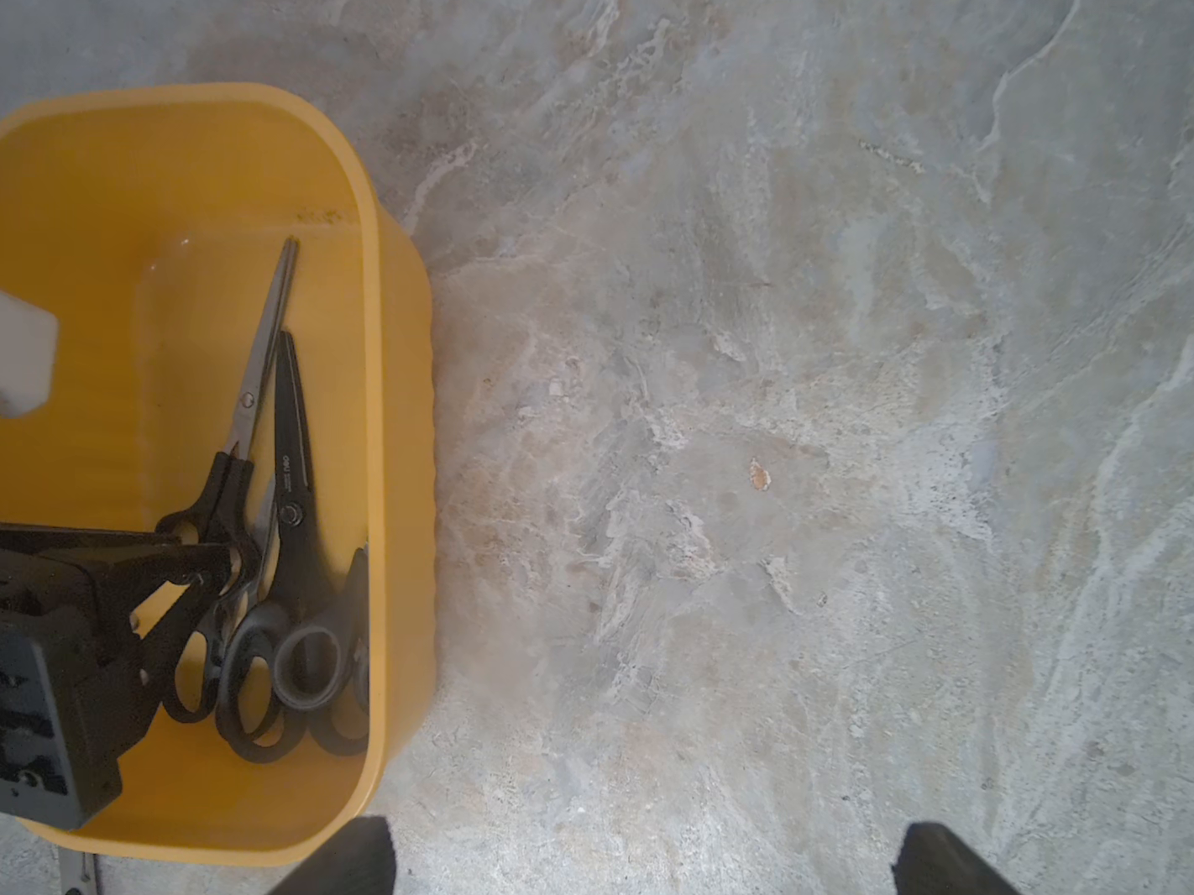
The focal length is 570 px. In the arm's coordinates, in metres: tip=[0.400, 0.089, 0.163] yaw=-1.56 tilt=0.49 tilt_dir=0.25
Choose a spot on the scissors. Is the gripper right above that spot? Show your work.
Scissors: at (306, 624)
Going straight down, the gripper lands at: (689, 651)
Gap right in the picture: about -0.168 m
Gap up in the picture: about 0.010 m
Picture right, in the arm's axes = (cos(yaw), sin(yaw)) = (cos(-1.56), sin(-1.56)) = (0.011, -1.000)
Picture up, in the arm's axes = (-sin(yaw), cos(yaw)) = (1.000, 0.011)
Move = gap right * picture right + gap up * picture up = -0.168 * (0.011, -1.000) + 0.010 * (1.000, 0.011) = (0.008, 0.168) m
New position = tip + move = (0.400, 0.089) + (0.008, 0.168) = (0.408, 0.257) m
Distance to move = sqrt(0.008^2 + 0.168^2) = 0.168 m
Lined up (within 0.02 m)? 0.168 >= 0.02, so no
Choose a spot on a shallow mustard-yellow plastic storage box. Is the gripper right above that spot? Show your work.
Shallow mustard-yellow plastic storage box: at (126, 204)
Going straight down, the gripper lands at: (689, 651)
Gap right in the picture: about -0.225 m
Gap up in the picture: about 0.171 m
Picture right, in the arm's axes = (cos(yaw), sin(yaw)) = (cos(-1.56), sin(-1.56)) = (0.011, -1.000)
Picture up, in the arm's axes = (-sin(yaw), cos(yaw)) = (1.000, 0.011)
Move = gap right * picture right + gap up * picture up = -0.225 * (0.011, -1.000) + 0.171 * (1.000, 0.011) = (0.169, 0.227) m
New position = tip + move = (0.400, 0.089) + (0.169, 0.227) = (0.569, 0.316) m
Distance to move = sqrt(0.169^2 + 0.227^2) = 0.283 m
Lined up (within 0.02 m)? 0.283 >= 0.02, so no
